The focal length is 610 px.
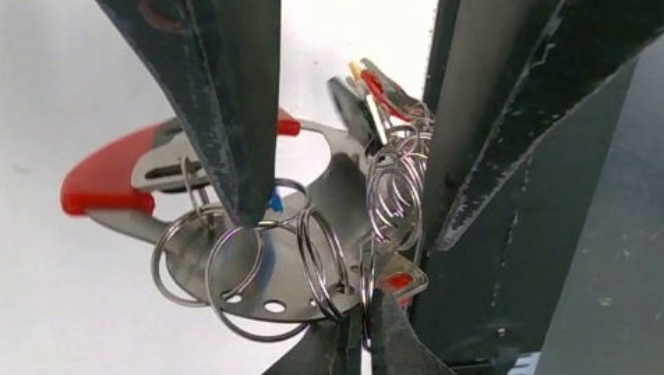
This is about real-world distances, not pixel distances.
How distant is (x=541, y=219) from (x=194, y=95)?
0.407 metres

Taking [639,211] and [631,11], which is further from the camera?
[639,211]

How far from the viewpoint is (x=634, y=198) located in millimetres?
460

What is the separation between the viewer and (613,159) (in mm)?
439

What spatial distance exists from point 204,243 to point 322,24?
0.238 metres

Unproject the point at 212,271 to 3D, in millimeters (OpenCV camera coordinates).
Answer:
(-25, 18, 128)

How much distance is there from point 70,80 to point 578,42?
1.037 feet

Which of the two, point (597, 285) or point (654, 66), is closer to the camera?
point (654, 66)

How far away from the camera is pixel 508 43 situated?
61 millimetres

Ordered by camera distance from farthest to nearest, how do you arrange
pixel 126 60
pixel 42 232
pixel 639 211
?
pixel 639 211 > pixel 42 232 > pixel 126 60

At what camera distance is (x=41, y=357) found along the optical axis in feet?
1.261

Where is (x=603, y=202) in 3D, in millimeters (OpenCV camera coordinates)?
(210, 12, 454)

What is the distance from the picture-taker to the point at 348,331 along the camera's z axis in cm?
11.2

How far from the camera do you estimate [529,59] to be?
0.197 feet

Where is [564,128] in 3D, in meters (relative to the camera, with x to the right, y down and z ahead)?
(0.162, -0.041, 0.415)

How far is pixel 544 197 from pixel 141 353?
0.301m

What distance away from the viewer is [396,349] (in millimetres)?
101

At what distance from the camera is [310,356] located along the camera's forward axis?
0.099m

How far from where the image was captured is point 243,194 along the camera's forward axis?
0.096m

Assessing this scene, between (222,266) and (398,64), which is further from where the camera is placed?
(398,64)

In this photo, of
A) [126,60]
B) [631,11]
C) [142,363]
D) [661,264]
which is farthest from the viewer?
[661,264]

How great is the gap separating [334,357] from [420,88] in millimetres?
299

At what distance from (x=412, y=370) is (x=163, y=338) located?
0.342 meters
